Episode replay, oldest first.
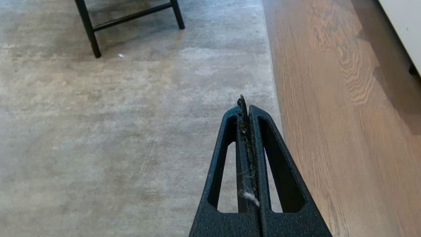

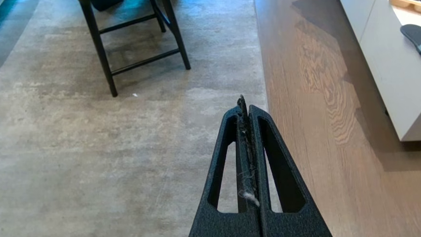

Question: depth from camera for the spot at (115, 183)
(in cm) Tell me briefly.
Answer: The camera is 127 centimetres from the spot at (115, 183).

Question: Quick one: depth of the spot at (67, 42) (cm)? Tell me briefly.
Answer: Estimated at 188 centimetres.

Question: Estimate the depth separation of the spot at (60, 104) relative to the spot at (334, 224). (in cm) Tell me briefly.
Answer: by 48 centimetres

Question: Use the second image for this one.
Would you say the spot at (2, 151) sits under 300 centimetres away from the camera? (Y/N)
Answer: Y

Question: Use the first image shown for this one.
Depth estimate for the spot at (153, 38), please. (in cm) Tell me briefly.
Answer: Around 144 centimetres.

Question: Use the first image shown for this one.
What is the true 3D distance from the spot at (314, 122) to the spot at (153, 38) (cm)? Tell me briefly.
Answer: Best guess: 81 centimetres.

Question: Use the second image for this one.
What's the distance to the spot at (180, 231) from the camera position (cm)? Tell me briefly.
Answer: That's 113 centimetres.

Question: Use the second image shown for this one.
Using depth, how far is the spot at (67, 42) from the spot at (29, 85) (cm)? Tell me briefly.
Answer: Around 36 centimetres.

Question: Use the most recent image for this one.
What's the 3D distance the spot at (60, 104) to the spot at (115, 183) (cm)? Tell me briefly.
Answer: roughly 58 centimetres

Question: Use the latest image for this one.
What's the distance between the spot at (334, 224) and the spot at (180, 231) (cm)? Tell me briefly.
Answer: It's about 56 centimetres.

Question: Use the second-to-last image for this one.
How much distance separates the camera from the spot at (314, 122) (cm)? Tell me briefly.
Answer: Close to 108 centimetres.

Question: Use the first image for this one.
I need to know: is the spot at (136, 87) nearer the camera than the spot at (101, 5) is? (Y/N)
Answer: Y

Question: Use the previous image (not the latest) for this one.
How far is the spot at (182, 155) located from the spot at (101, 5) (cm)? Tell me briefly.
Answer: Best guess: 103 centimetres.

